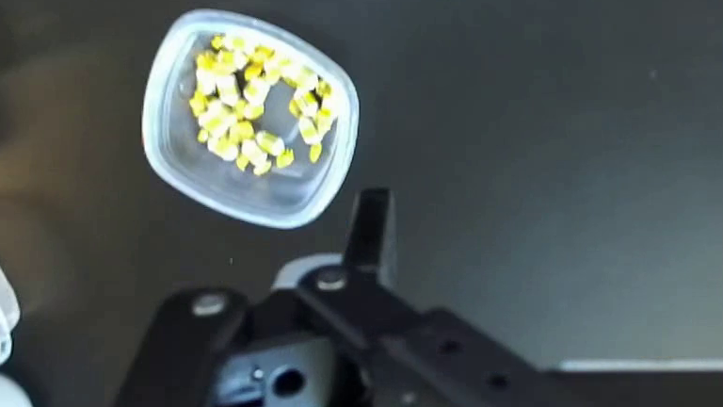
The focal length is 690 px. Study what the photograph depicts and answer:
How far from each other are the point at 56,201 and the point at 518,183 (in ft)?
1.528

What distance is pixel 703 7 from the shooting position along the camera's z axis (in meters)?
0.493

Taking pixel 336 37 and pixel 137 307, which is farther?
pixel 137 307

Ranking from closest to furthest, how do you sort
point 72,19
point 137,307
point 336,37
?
1. point 336,37
2. point 72,19
3. point 137,307

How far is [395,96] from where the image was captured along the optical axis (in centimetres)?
59.6

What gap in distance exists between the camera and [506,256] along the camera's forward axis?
0.640 metres

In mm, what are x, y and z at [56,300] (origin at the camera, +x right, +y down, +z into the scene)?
(-325, 102, 810)

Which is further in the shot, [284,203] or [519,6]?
[284,203]

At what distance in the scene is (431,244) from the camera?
0.655 m

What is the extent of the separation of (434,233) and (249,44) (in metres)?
0.237

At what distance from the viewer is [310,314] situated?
0.370ft

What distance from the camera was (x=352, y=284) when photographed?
118 millimetres

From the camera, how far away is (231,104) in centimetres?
62.3

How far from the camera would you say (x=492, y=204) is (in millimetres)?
620

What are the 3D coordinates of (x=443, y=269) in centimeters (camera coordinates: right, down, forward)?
(8.0, 6.4, 66.5)

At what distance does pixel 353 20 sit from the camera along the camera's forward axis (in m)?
0.575

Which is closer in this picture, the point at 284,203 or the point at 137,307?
the point at 284,203

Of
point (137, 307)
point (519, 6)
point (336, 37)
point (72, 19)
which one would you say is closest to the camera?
point (519, 6)

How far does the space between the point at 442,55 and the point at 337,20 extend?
93 millimetres

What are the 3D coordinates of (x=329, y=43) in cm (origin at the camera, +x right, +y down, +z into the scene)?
(-2.6, -13.6, 59.0)

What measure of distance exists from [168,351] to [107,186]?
657mm

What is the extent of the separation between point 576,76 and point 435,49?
119 millimetres

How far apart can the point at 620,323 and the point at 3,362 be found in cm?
69.8
